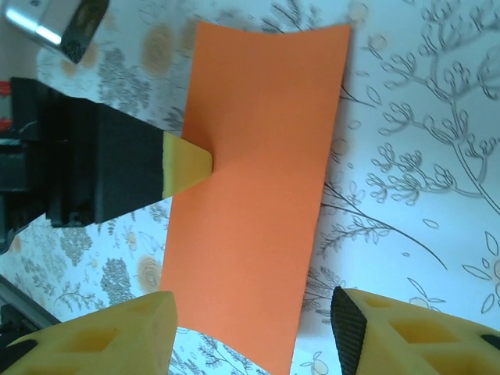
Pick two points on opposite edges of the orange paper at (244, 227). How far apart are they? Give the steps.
Physical span ≈ 19.3 cm
Endpoints: (227, 344), (273, 34)
Span in the image = √((273 − 227)² + (344 − 34)²) = 313 px
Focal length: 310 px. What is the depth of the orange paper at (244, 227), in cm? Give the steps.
Distance = focal length × physical span ÷ span in the image = 310 × 19.3 ÷ 313 = 19.1 cm
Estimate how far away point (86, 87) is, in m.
0.312
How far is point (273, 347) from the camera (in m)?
0.179
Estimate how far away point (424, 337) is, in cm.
7.1
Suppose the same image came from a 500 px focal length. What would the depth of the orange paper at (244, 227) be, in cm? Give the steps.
Distance = focal length × physical span ÷ span in the image = 500 × 19.3 ÷ 313 = 30.8 cm
